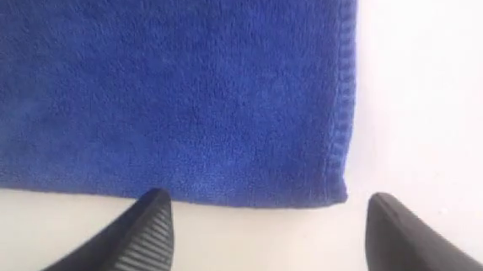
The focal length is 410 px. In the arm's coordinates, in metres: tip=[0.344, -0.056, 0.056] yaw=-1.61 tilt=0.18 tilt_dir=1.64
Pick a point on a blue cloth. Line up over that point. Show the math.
Blue cloth: at (177, 59)
Spot straight below the gripper: (290, 164)
Gap right in the image: about -0.042 m
Gap up in the image: about 0.038 m
Image right, in the arm's axes = (cos(yaw), sin(yaw)) = (cos(-1.61), sin(-1.61)) = (-0.039, -0.999)
Image up, in the arm's axes = (-sin(yaw), cos(yaw)) = (0.999, -0.039)
Move = gap right * image right + gap up * image up = -0.042 * (-0.039, -0.999) + 0.038 * (0.999, -0.039) = (0.040, 0.040) m
New position = tip + move = (0.344, -0.056) + (0.040, 0.040) = (0.384, -0.016) m
Distance to move = sqrt(0.040^2 + 0.040^2) = 0.057 m
Lined up to begin with (within 0.02 m)? 0.057 >= 0.02, so no
